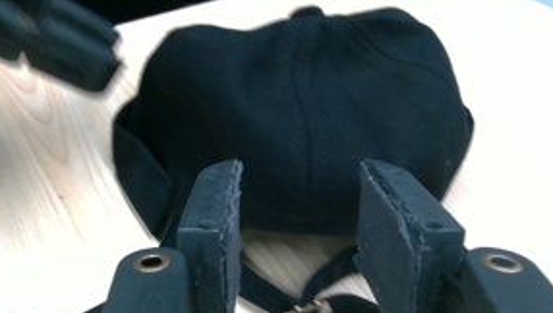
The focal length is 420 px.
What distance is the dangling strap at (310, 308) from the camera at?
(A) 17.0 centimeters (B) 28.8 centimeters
(A) 17.0 centimeters
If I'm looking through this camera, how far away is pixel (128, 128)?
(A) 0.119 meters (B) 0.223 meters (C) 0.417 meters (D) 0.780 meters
(B) 0.223 meters
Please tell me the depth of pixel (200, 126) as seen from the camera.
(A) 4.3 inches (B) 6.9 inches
(B) 6.9 inches
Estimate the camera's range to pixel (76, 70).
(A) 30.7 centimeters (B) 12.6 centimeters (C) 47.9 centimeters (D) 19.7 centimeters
(D) 19.7 centimeters
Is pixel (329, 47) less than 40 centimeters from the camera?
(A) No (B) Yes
(B) Yes
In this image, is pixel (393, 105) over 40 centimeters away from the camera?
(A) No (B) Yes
(A) No
